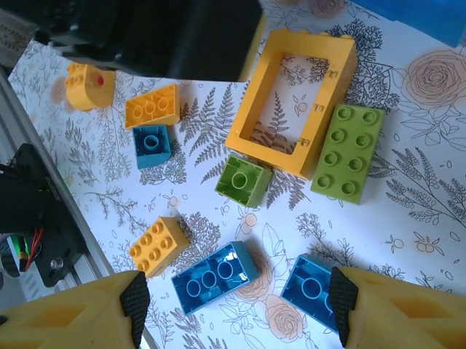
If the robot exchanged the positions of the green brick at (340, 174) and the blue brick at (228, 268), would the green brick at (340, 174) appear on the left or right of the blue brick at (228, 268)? left
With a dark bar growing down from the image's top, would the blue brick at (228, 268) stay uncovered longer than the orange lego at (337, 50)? yes
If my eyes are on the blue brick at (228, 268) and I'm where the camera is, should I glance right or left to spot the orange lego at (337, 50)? right
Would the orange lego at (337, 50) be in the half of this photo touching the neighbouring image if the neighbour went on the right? yes
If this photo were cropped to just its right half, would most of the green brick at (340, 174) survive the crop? yes
